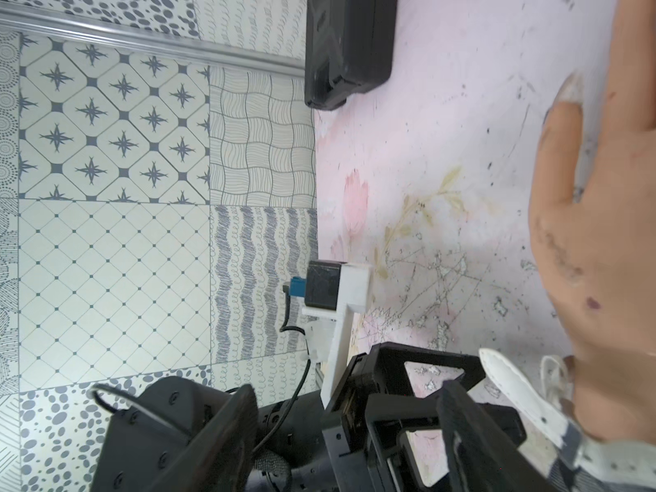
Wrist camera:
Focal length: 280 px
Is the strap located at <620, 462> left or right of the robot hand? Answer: right
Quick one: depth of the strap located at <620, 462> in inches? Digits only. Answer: 3.8
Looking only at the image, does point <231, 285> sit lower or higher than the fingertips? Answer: higher
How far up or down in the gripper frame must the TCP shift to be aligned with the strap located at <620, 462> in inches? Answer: 0.7 down
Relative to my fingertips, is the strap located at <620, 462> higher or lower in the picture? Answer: lower
